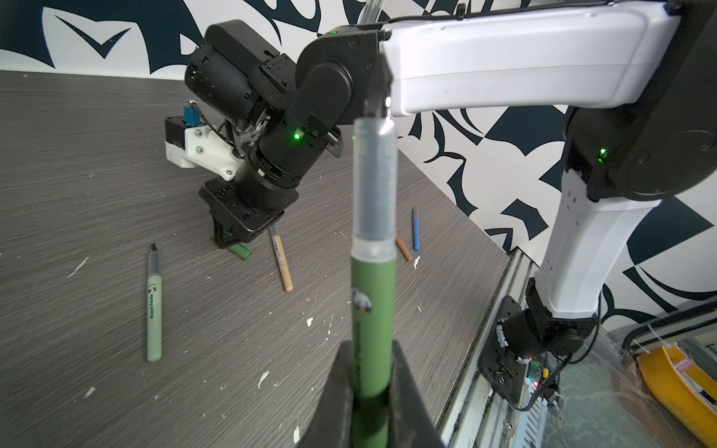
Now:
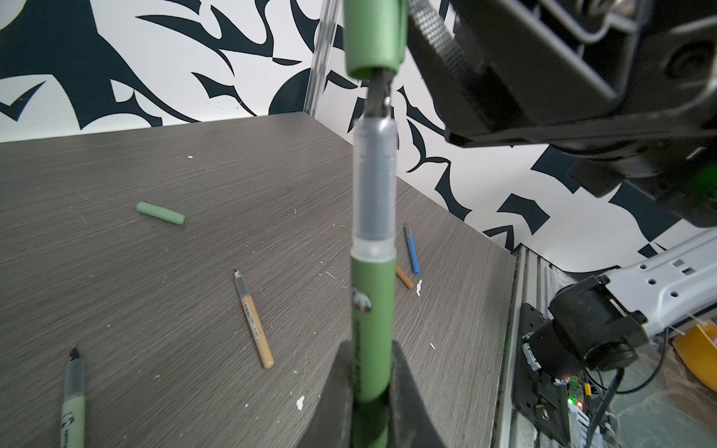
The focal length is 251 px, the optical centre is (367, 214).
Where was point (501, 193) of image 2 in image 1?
[508, 197]
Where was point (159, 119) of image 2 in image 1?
hidden
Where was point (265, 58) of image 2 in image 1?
[310, 33]
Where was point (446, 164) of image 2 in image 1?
[461, 160]
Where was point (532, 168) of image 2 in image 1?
[540, 178]
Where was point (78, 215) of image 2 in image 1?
[152, 146]
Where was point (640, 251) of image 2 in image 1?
[624, 272]
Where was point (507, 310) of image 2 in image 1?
[490, 298]
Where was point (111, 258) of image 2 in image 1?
[176, 184]
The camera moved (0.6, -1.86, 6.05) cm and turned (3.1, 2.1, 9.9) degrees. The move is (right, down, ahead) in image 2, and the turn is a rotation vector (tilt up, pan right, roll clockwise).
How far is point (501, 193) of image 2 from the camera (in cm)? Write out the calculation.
Match in image 1: (508, 197)
Lens distortion: small
Corrected for the turn = (508, 197) rotated by (-3.1, -2.1, -9.9) degrees = (492, 188)
Parallax in x = 492 - 501 = -9 px, too small to triangulate
Depth ≈ 62.6 cm
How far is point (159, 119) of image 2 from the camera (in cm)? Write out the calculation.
Match in image 1: hidden, so can't triangulate
Depth ≈ 51.1 cm
